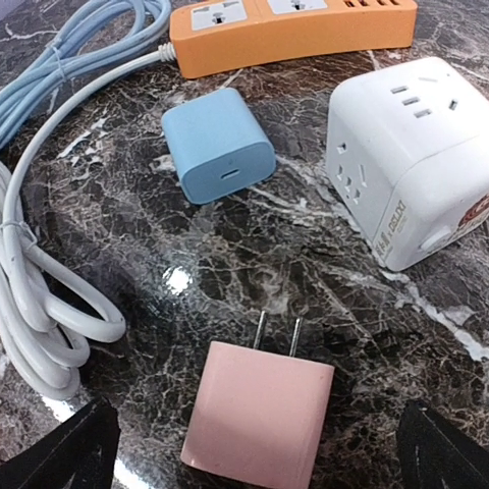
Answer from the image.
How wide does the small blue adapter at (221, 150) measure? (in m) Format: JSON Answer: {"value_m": 0.040}
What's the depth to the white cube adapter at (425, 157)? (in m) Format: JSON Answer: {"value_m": 0.092}
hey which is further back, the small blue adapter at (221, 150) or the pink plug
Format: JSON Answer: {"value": "small blue adapter"}
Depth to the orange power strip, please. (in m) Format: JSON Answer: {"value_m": 0.178}
